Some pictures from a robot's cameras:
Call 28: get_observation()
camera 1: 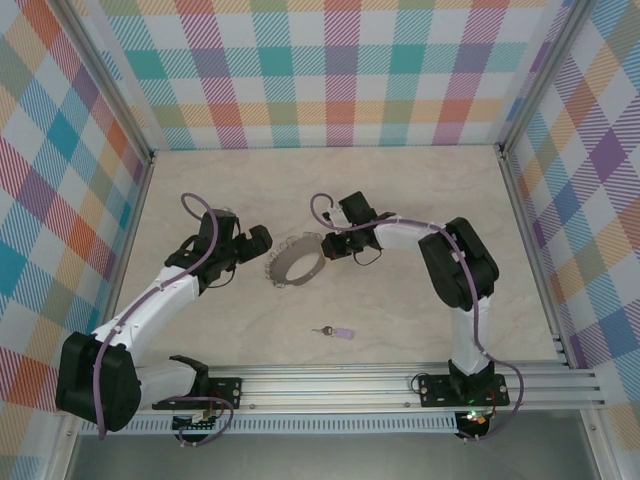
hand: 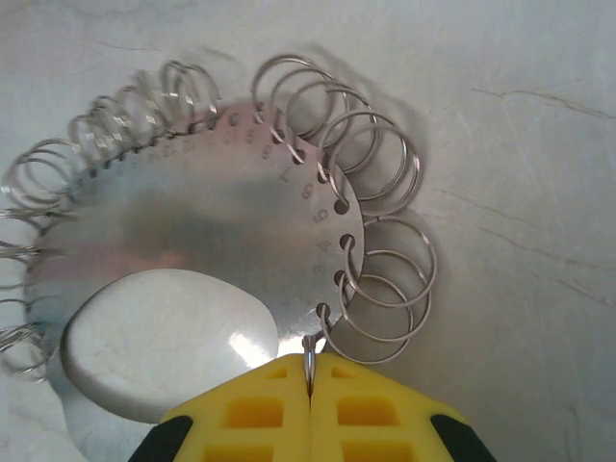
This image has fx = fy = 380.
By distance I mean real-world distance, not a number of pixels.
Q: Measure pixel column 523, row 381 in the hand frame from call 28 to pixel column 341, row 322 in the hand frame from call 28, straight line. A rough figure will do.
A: 4 centimeters
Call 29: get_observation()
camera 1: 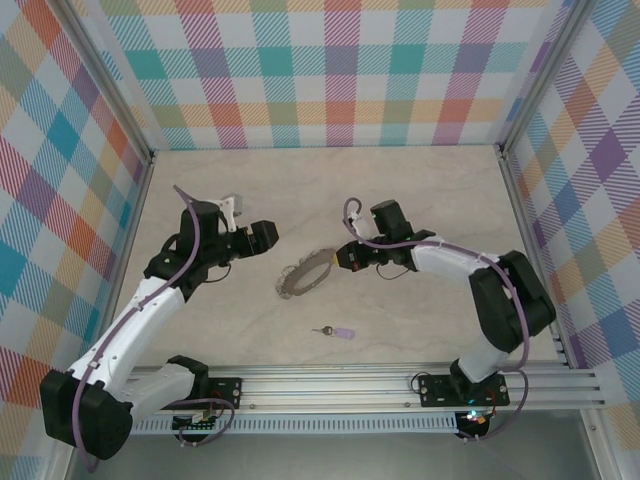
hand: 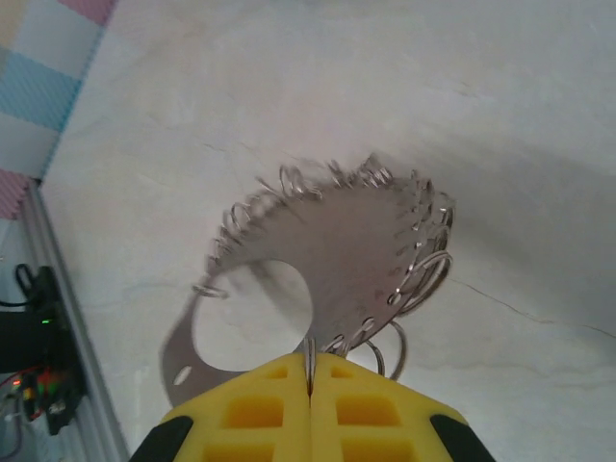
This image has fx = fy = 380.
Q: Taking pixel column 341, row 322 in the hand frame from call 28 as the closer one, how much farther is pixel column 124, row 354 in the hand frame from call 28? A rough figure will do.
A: 4 centimeters
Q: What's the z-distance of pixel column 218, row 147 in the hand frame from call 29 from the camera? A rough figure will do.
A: 29 centimeters
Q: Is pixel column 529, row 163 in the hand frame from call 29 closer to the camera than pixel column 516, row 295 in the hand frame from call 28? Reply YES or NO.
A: NO
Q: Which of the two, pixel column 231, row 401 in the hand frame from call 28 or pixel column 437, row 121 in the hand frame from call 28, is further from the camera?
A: pixel column 437, row 121 in the hand frame from call 28
